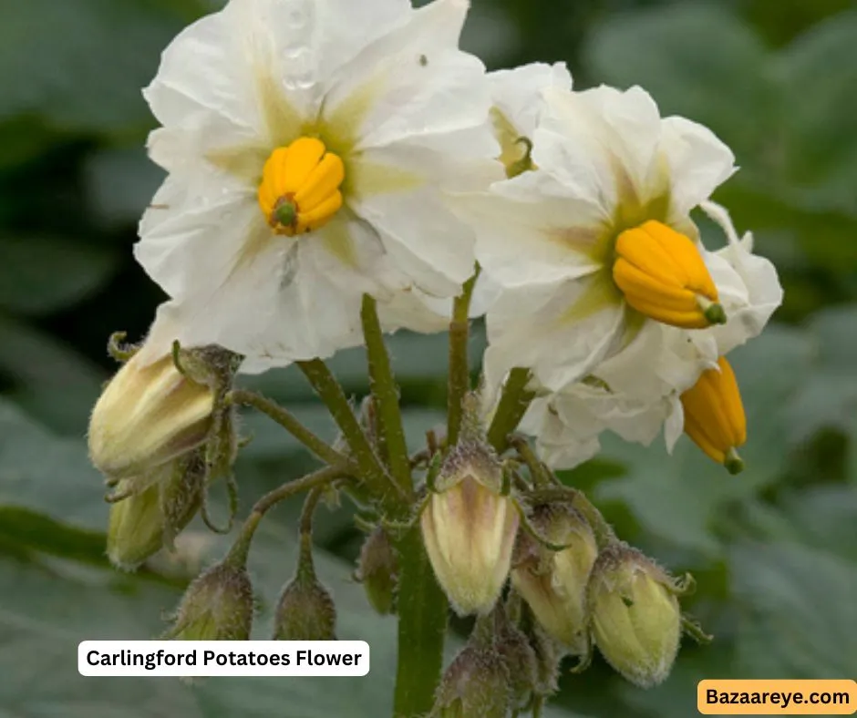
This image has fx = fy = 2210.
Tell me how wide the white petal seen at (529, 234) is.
1.1 centimetres.
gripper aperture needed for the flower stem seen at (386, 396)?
0.2 centimetres.
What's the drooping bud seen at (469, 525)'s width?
0.7 centimetres.
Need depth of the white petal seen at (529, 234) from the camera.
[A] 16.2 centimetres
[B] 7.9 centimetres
[A]
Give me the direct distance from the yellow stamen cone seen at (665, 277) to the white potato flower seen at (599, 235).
0.8 centimetres.
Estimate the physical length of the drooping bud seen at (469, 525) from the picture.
1.4 centimetres.
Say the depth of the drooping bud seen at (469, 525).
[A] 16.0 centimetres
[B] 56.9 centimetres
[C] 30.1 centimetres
[A]
